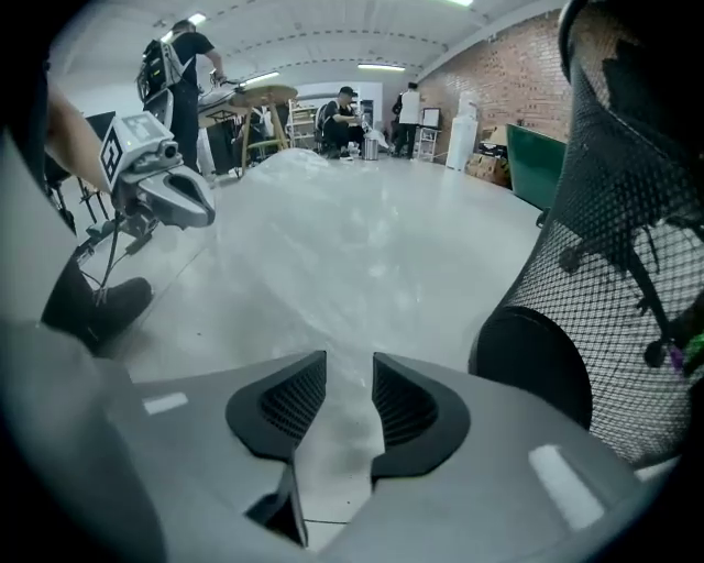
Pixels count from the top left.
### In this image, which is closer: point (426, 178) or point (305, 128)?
point (426, 178)

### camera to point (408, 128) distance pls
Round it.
2.8 meters

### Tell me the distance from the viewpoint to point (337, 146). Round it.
2.1 meters

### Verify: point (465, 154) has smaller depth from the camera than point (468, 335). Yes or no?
no

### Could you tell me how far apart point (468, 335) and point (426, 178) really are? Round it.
1.2 meters

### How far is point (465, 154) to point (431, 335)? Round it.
3.0 meters

